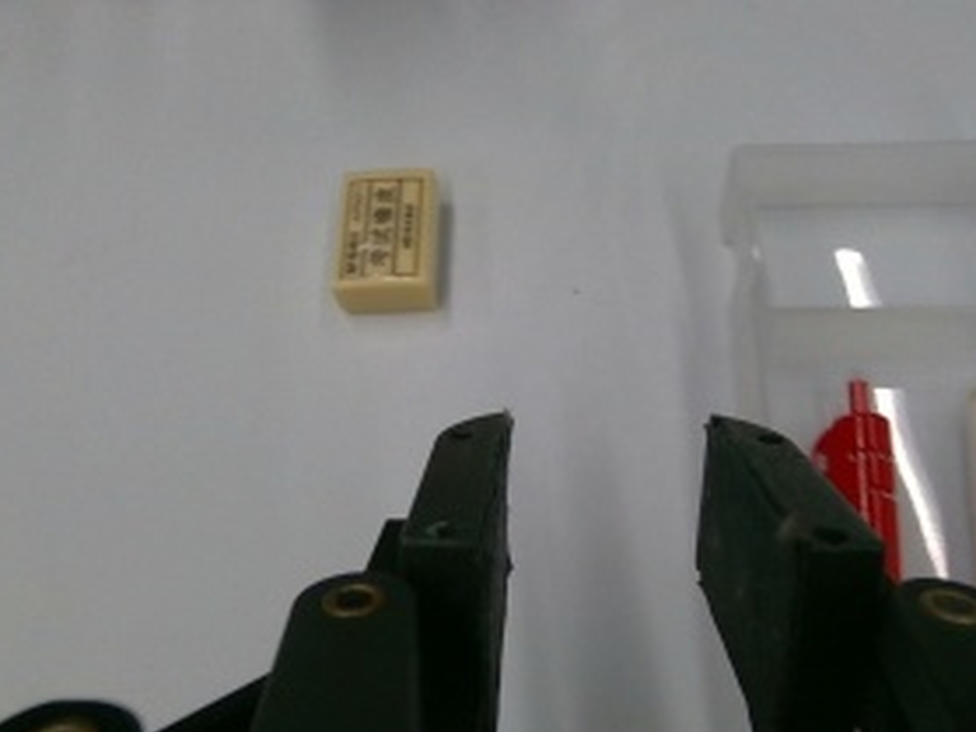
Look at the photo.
Q1. How long is the small yellow-labelled eraser seen at x=386, y=281, as best you can tell? [cm] Return JSON.
A1. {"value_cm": 3.3}

Q2. narrower than 6 centimetres, the small yellow-labelled eraser seen at x=386, y=281? Return JSON.
A2. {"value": true}

Q3. Give me the direct distance from the small yellow-labelled eraser seen at x=386, y=281 to the red pen seen at x=855, y=446. [cm] Return JSON.
A3. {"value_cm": 10.6}

Q4. What's the camera depth reading for the small yellow-labelled eraser seen at x=386, y=281? [cm] Return JSON.
A4. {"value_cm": 17.1}

